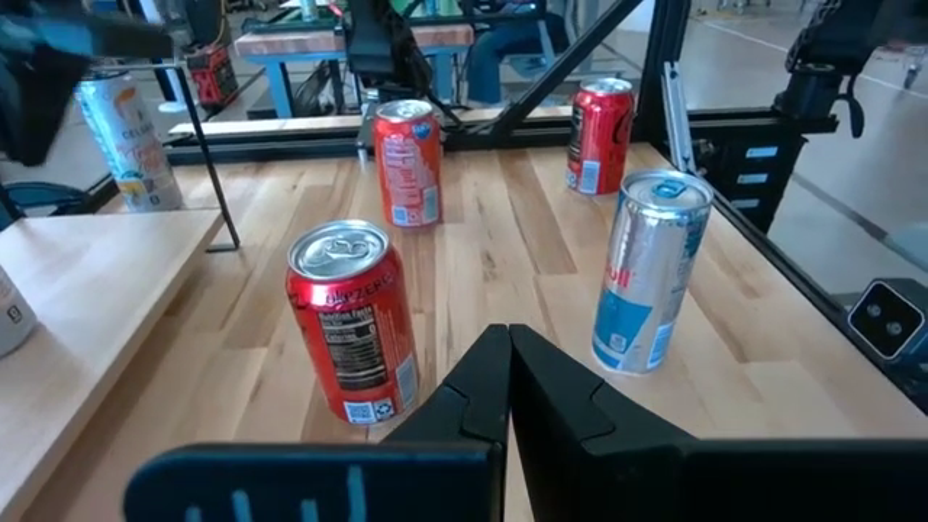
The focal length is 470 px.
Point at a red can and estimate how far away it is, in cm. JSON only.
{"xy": [345, 287], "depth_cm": 23.9}
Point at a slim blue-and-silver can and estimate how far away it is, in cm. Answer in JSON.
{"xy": [121, 123], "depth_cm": 49.1}
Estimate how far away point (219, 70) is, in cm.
350.8
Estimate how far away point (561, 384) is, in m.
0.074
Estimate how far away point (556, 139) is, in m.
0.685
